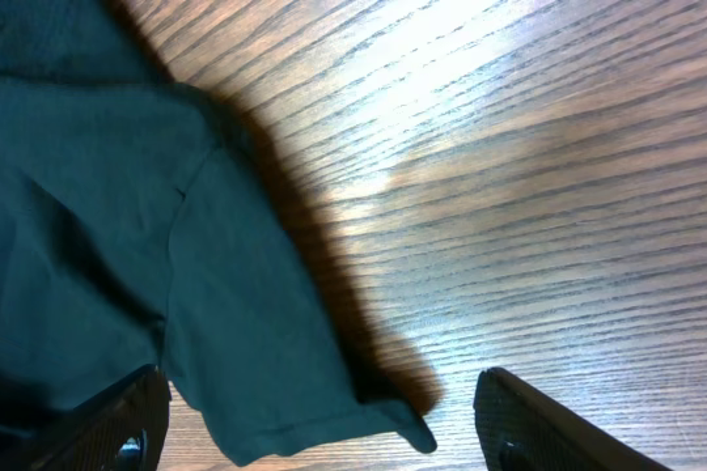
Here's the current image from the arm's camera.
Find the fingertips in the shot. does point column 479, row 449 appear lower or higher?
lower
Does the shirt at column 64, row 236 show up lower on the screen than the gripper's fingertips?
no
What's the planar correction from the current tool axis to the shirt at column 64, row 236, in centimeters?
15.4 cm left and 3.5 cm down
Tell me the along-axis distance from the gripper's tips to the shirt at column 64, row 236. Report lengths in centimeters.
15.6 cm
